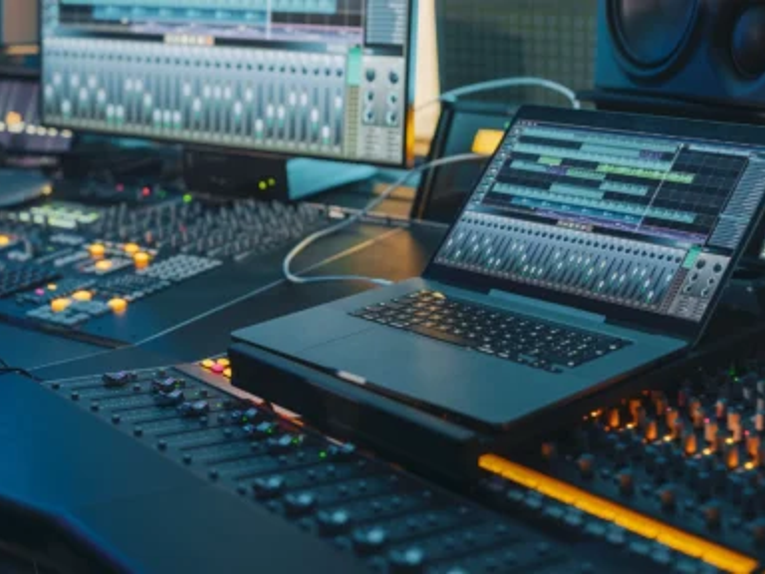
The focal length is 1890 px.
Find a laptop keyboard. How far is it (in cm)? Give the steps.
Pixel: (493, 331)
Edges: (353, 311), (628, 345)
Size in pixels = sqrt((628 - 353)^2 + (345 - 311)^2) = 277 px
Physical size: about 23.4 cm
Distance = focal length * physical size / size in pixels = 1890 * 23.4 / 277 = 159.7 cm
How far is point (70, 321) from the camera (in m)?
1.851
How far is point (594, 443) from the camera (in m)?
1.441
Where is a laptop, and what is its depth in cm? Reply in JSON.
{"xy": [556, 268], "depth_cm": 169.4}
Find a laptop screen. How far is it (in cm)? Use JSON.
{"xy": [618, 210], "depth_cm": 169.1}
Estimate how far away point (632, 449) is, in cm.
142.2
